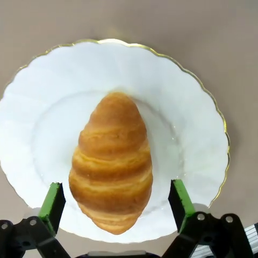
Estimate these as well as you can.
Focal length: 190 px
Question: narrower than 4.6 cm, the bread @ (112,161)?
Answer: No.

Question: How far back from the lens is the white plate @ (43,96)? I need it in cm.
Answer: 14.6 cm.

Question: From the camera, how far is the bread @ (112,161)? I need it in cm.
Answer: 12.9 cm.

